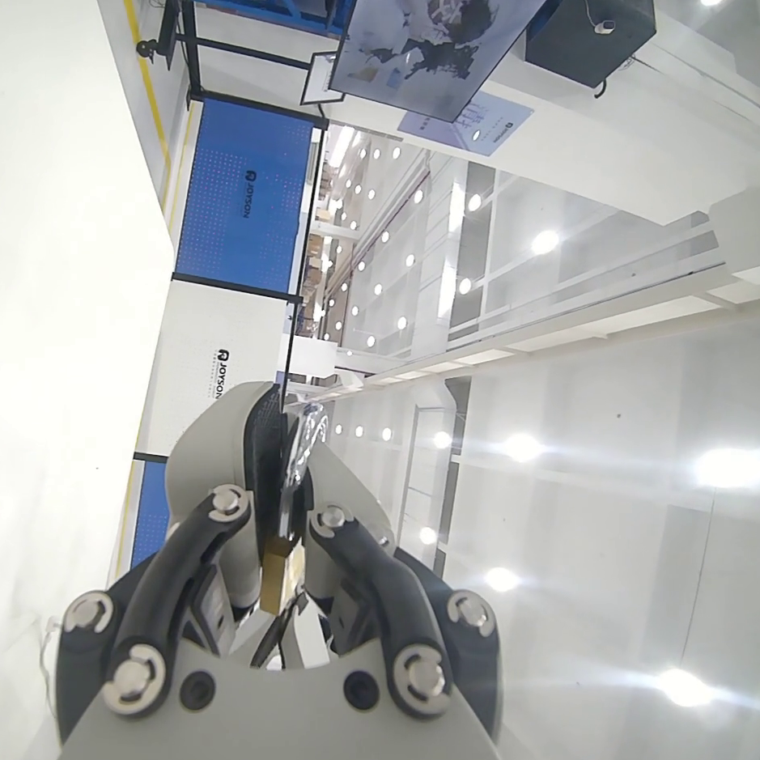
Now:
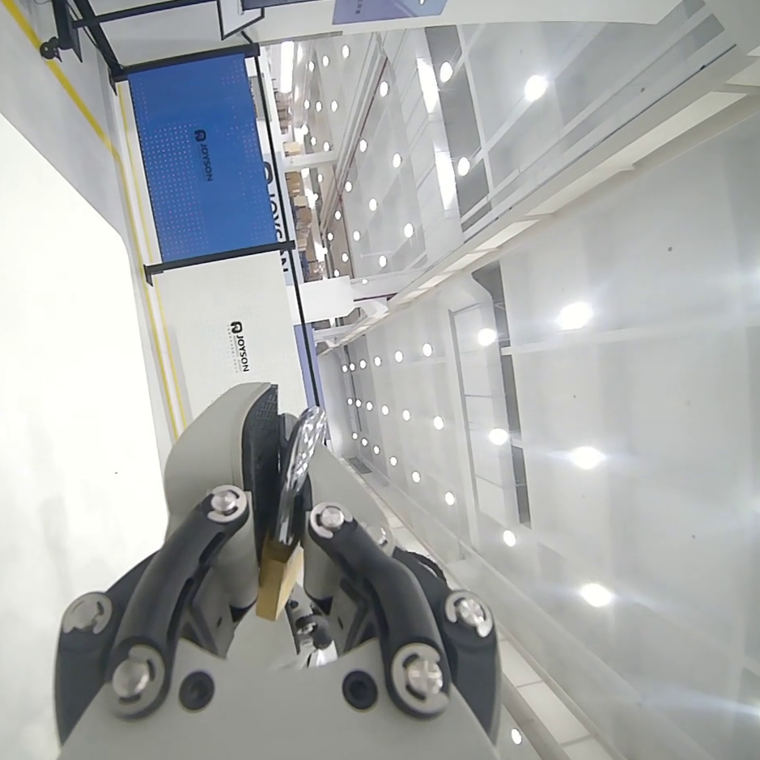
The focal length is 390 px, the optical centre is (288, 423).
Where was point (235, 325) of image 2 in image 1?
[223, 353]
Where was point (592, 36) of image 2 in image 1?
[605, 216]
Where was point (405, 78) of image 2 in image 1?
[439, 194]
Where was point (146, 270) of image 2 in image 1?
hidden
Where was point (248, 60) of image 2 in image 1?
[316, 130]
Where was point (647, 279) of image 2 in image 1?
[592, 435]
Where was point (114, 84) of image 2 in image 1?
[189, 101]
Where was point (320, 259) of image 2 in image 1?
[316, 319]
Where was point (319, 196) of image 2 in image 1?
[333, 264]
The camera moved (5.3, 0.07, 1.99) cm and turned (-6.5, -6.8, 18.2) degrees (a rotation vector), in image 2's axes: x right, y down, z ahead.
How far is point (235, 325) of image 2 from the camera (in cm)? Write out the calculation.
In image 1: (223, 353)
Lens distortion: small
Without the rotation = (223, 353) rotated by (6.5, 6.8, -18.2) degrees = (242, 325)
Shift in x = 242 - 235 = 7 px, too small to triangulate
Depth by eye ~ 295.8 cm
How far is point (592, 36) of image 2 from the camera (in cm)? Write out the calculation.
In image 1: (605, 216)
Lens distortion: too large to triangulate
Depth by eye ~ 460.9 cm
